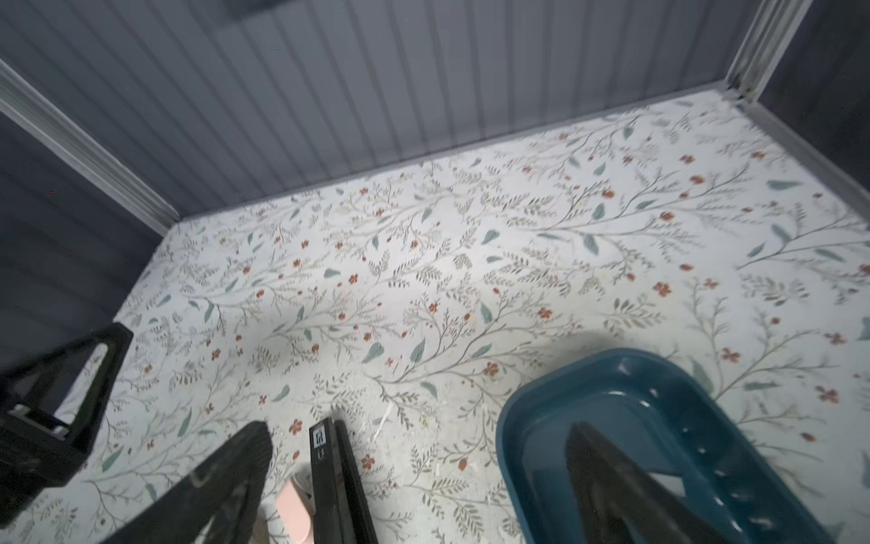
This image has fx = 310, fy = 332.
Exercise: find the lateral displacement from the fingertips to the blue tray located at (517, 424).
9.6 centimetres to the right
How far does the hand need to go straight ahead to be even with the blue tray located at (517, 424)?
~13.1 centimetres
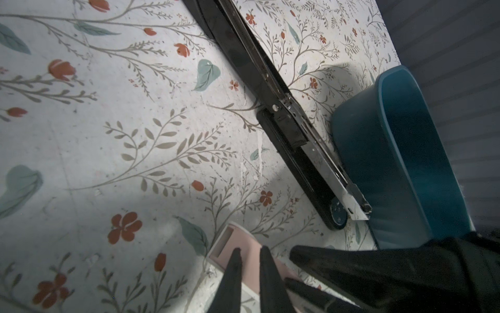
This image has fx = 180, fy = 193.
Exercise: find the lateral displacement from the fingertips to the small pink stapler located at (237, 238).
0.7 centimetres to the left
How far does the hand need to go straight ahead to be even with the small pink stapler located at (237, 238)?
~1.7 centimetres
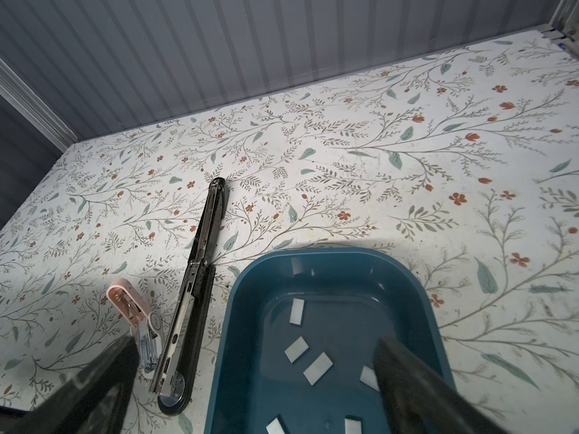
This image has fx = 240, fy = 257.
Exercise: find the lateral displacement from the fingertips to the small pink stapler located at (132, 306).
14.7 centimetres to the left
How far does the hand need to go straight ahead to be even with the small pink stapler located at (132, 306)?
~15.5 centimetres
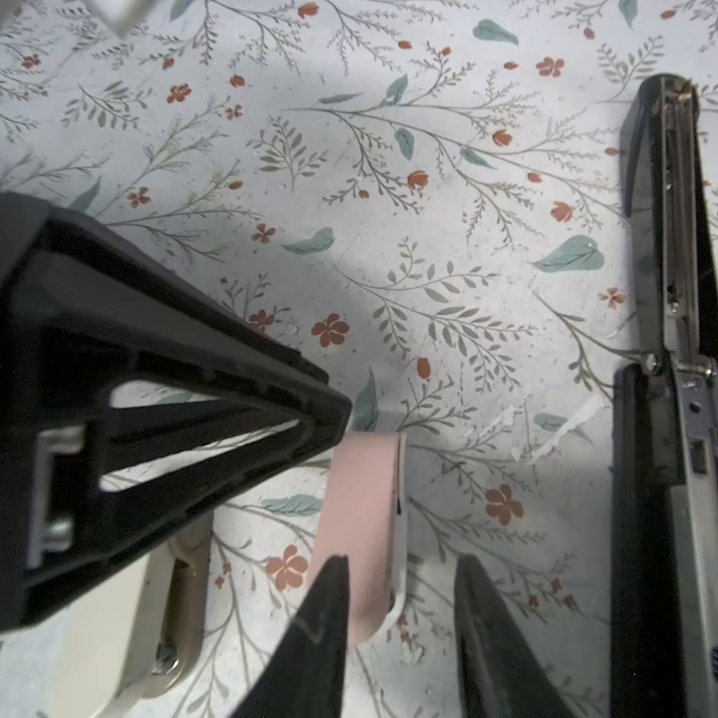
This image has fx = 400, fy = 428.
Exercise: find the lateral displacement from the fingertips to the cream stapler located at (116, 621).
8.7 centimetres to the left
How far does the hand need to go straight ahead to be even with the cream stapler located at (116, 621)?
~1.5 centimetres
